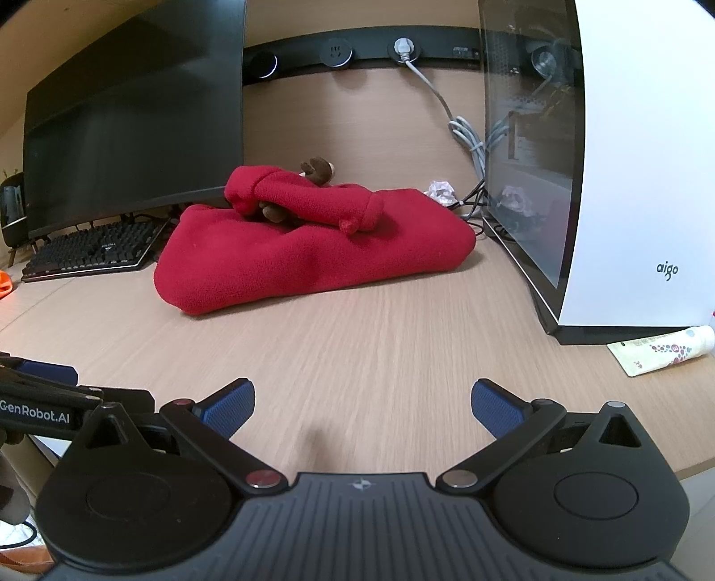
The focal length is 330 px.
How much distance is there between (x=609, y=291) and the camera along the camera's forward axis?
205 millimetres

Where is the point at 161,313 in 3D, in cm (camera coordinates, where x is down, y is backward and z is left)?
(1.2, -32.9, 20.9)

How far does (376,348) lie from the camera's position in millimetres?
256

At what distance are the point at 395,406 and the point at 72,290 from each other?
551mm

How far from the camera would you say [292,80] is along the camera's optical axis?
0.546 m

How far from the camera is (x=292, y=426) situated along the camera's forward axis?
0.625 ft

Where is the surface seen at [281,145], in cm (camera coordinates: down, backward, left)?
(-31.1, -60.9, 13.8)

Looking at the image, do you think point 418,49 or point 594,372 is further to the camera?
point 418,49

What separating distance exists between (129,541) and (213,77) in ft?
1.818

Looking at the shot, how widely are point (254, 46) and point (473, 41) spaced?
41.9 centimetres

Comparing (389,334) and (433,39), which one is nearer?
(389,334)

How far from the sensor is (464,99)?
504 millimetres

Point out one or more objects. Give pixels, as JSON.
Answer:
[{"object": "small tube", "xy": [662, 351]}]

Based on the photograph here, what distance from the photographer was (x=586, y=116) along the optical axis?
0.512 feet

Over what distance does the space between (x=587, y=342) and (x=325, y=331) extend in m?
0.226

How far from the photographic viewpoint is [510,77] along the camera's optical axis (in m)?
0.316

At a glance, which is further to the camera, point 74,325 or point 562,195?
point 74,325

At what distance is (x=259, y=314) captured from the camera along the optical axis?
1.031ft
